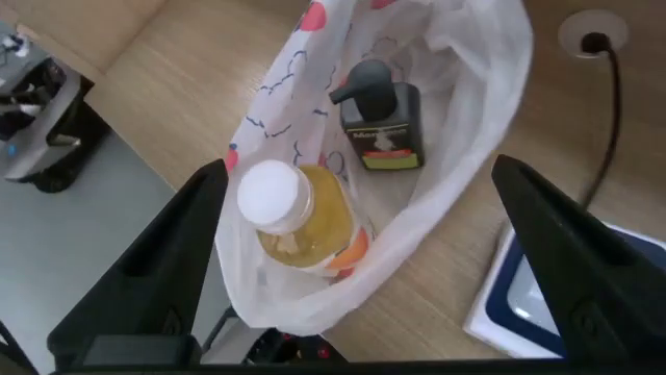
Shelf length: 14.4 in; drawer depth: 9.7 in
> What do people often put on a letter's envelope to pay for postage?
A stamp
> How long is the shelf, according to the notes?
The shelf is 14.4 in long.
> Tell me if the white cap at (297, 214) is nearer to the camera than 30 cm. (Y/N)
Y
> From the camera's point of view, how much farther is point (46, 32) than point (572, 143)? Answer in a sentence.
Taking point (572, 143) as the reference, point (46, 32) is farther away by 19.1 cm.
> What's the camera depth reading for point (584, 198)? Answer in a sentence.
Point (584, 198) lies at roughly 26.8 cm from the camera.
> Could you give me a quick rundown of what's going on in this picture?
A gripper with two dark fingers is positioned above an open white plastic bag that has a printed pattern. Inside the bag are a bottle of yellowish liquid and a black pump bottle. A black cable and a blue and white item are off to the right.
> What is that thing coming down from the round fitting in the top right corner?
It is a black cable.
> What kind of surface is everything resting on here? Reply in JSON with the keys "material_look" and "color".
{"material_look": "wood grain", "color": "light brown"}
